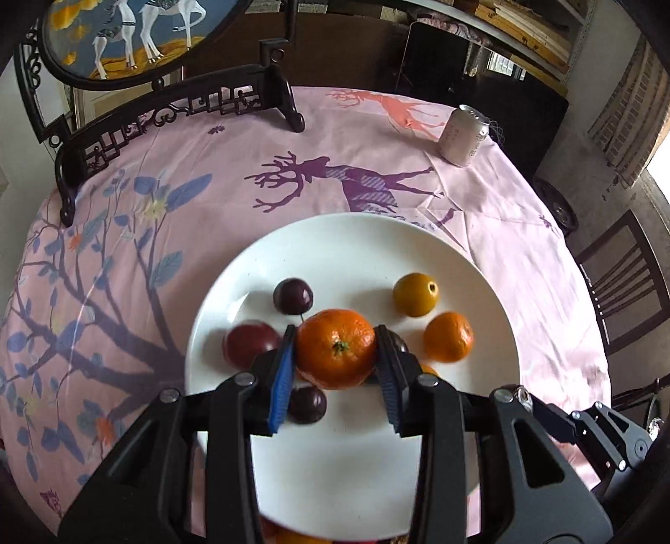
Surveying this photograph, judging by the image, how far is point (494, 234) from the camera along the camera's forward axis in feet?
0.913

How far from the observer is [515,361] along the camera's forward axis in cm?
16.8

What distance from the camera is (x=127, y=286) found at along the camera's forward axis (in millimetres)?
185

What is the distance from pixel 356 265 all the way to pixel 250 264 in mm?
88

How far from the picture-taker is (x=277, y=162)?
0.944 feet

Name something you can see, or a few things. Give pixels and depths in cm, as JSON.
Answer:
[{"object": "mandarin", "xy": [336, 348], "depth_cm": 10.8}, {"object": "white plate", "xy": [335, 460], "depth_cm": 14.2}]

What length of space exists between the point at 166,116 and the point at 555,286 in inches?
23.40

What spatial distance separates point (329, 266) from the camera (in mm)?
212

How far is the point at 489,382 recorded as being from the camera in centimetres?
17.4

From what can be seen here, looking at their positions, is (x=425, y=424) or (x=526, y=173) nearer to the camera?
(x=425, y=424)

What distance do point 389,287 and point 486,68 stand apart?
2650mm

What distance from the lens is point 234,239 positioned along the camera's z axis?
221 millimetres

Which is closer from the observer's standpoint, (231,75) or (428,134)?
(231,75)

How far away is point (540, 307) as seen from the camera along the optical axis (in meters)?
0.235

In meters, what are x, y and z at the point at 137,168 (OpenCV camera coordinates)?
(-0.271, -0.133, 0.258)

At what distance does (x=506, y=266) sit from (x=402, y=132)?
269 mm

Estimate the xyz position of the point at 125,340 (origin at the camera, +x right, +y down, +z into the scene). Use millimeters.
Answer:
(-181, 65, 161)

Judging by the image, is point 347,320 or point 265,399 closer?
point 265,399
